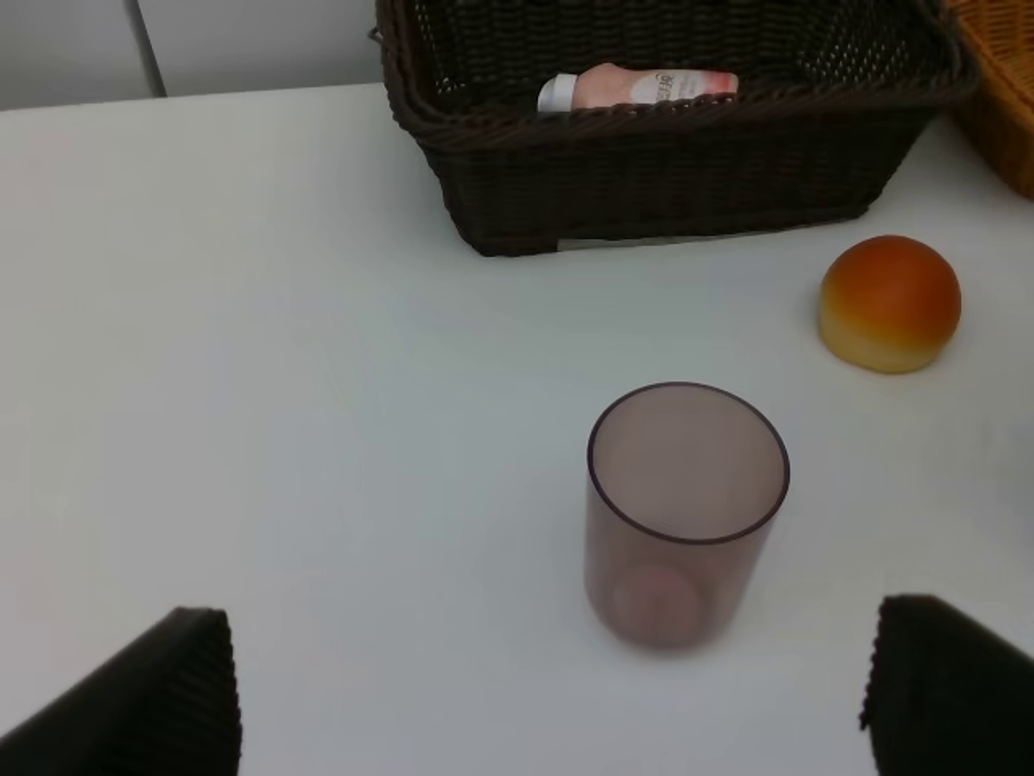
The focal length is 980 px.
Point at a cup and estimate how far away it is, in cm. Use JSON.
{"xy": [687, 510], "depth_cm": 39.4}
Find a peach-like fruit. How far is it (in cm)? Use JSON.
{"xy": [887, 303], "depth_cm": 45.8}
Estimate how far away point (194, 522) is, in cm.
43.0
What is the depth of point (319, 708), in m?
0.38
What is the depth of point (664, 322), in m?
0.51
